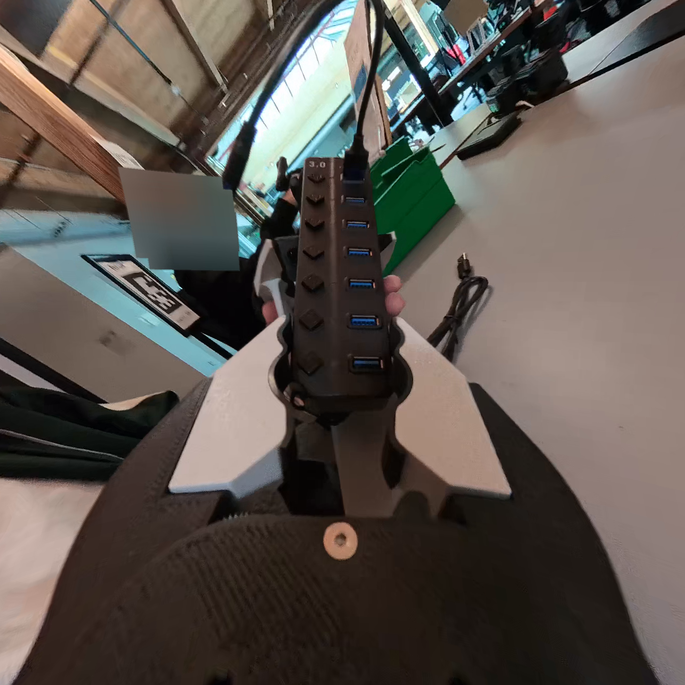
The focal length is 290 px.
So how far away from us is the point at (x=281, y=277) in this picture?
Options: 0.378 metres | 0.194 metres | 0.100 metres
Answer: 0.194 metres
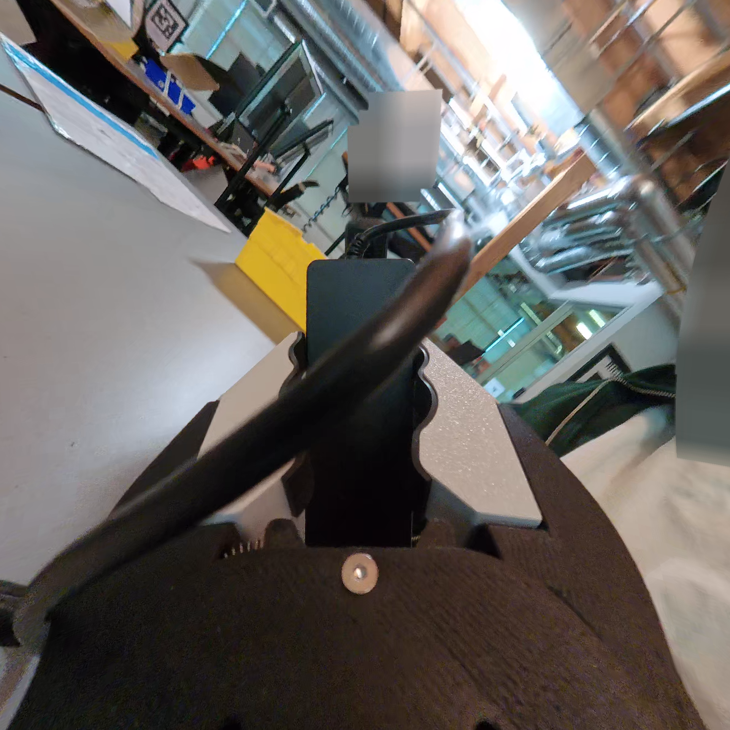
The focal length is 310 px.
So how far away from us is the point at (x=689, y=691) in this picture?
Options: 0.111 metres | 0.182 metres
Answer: 0.182 metres
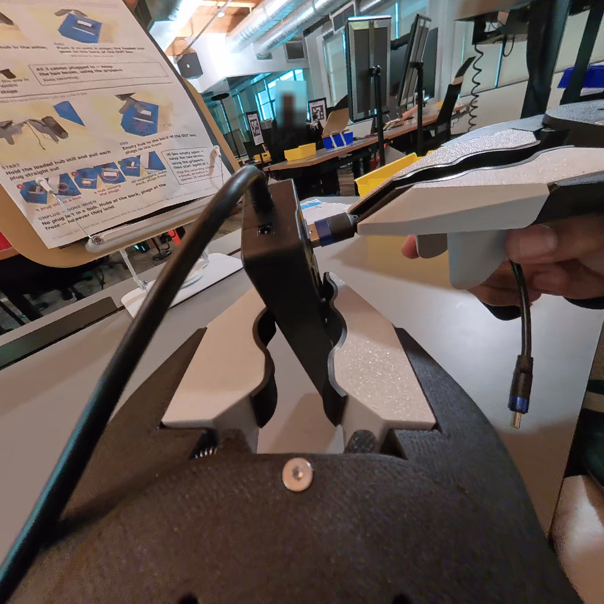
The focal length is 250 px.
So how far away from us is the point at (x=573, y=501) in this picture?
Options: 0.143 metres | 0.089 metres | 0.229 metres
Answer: 0.143 metres
